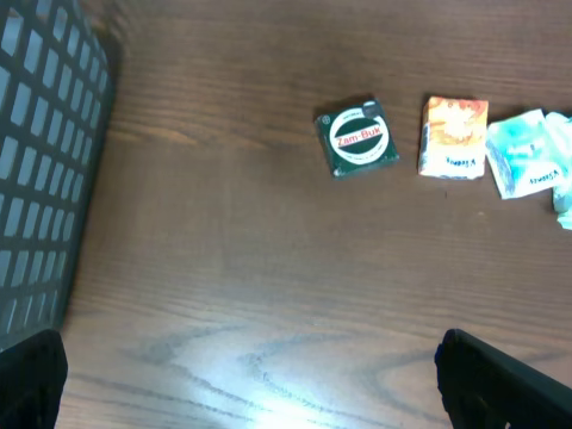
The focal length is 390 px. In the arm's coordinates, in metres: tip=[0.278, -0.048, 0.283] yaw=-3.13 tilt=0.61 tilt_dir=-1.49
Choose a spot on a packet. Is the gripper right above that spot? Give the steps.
Packet: at (526, 156)
Where the gripper would land: (258, 293)
Offset right in the image: about 0.245 m
Offset up in the image: about 0.127 m
Image right, in the arm's axes = (cos(yaw), sin(yaw)) = (cos(-3.13), sin(-3.13)) = (-1.000, -0.012)
Image up, in the arm's axes = (-sin(yaw), cos(yaw)) = (0.012, -1.000)
Move = offset right * image right + offset up * image up = 0.245 * (-1.000, -0.012) + 0.127 * (0.012, -1.000) = (-0.243, -0.130) m
New position = tip + move = (0.278, -0.048) + (-0.243, -0.130) = (0.035, -0.178) m
Length of the move = sqrt((-0.243)^2 + (-0.130)^2) = 0.276 m
Lined up (within 0.02 m)? 0.276 >= 0.02, so no
